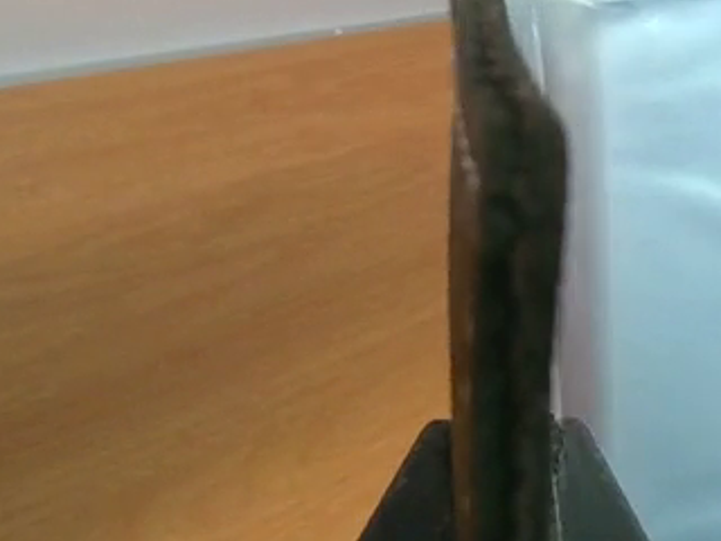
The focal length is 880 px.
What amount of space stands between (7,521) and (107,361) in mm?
96

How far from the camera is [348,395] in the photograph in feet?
1.691

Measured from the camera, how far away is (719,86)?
9.3 centimetres

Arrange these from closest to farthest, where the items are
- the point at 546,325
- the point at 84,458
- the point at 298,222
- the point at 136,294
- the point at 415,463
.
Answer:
the point at 546,325 → the point at 415,463 → the point at 84,458 → the point at 136,294 → the point at 298,222

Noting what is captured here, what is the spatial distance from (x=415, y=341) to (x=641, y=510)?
17.39 inches

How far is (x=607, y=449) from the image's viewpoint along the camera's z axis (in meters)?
0.110

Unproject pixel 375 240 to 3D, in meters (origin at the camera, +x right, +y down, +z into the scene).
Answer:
(0.011, -0.022, 0.614)

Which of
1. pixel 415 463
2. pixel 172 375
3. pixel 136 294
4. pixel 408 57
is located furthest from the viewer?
pixel 408 57

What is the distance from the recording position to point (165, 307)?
1.762ft

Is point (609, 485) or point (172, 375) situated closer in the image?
point (609, 485)

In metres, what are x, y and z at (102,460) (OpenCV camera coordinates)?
(-0.121, 0.089, 0.461)

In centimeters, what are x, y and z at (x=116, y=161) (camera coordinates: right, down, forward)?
(-16.2, -7.5, 61.8)

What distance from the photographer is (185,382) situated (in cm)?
50.2

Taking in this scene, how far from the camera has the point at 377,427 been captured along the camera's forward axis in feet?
1.655

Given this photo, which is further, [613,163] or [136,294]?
[136,294]

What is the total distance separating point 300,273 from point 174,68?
0.235m

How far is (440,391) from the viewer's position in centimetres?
53.2

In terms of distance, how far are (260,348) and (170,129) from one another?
0.684ft

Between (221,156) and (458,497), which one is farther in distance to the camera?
(221,156)

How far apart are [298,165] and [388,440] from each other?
237 millimetres

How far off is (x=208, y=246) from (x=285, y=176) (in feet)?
0.303

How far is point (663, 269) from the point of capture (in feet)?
0.330

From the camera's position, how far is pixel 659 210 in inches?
3.86
